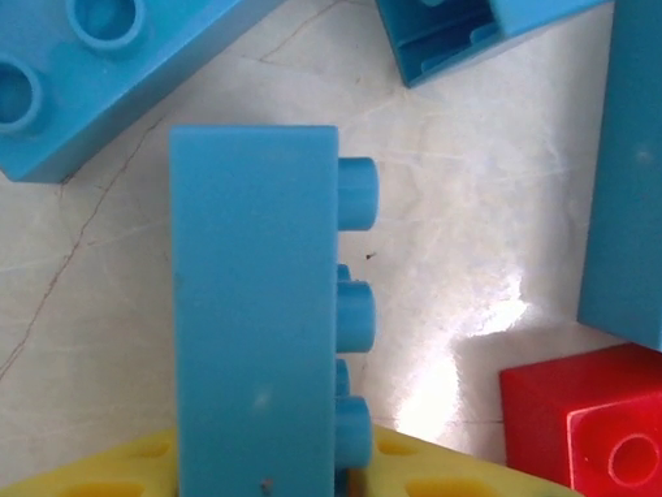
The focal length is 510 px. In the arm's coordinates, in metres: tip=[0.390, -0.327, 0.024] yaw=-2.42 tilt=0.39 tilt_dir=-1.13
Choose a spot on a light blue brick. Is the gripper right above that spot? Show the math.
Light blue brick: pixel (256, 346)
Going straight down, the gripper lands at: (272, 450)
Gap right in the image: about -0.005 m
Gap up in the image: about 0.027 m
Image right, in the arm's axes = (cos(yaw), sin(yaw)) = (cos(-2.42), sin(-2.42)) = (-0.751, -0.661)
Image up, in the arm's axes = (-sin(yaw), cos(yaw)) = (0.661, -0.751)
Move = gap right * image right + gap up * image up = -0.005 * (-0.751, -0.661) + 0.027 * (0.661, -0.751) = (0.022, -0.017) m
New position = tip + move = (0.390, -0.327) + (0.022, -0.017) = (0.412, -0.344) m
Length of the move = sqrt(0.022^2 + (-0.017)^2) = 0.028 m
Lined up (within 0.02 m)? 0.028 >= 0.02, so no
